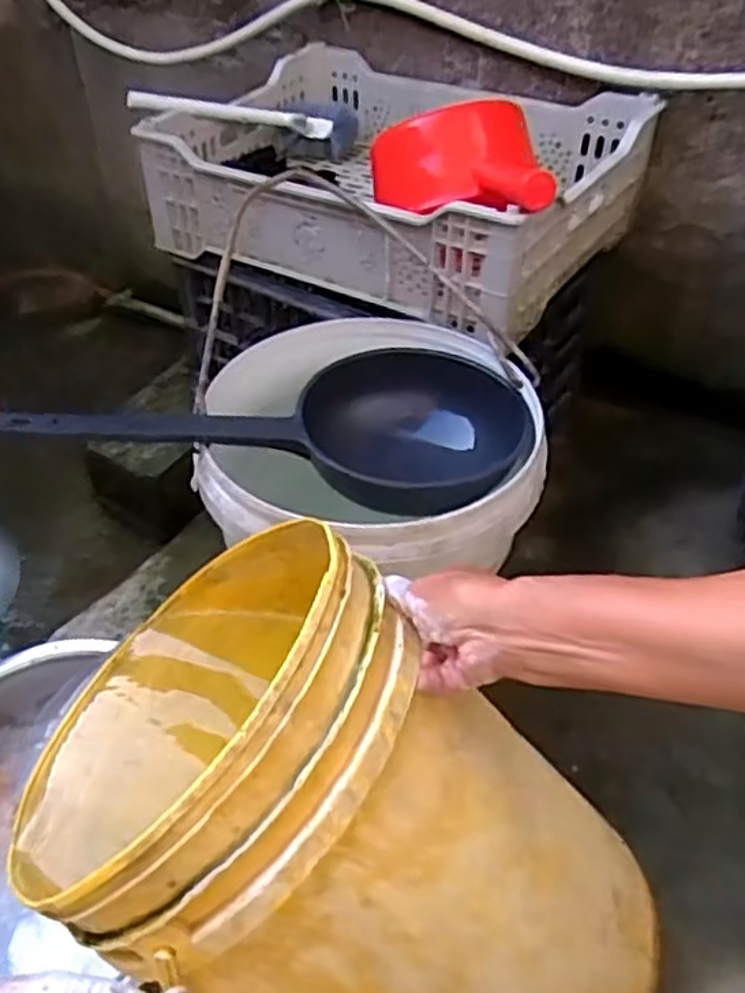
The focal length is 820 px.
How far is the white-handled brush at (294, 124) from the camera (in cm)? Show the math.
Edges: (128, 107), (359, 123)
Physical size parallel to the image plane ≈ 32.4 cm
Apparent size = √((359 − 128)² + (123 − 107)²) = 232 px
Distance from the camera = focal length × physical size / apparent size = 820 × 32.4 / 232 = 114.5 cm
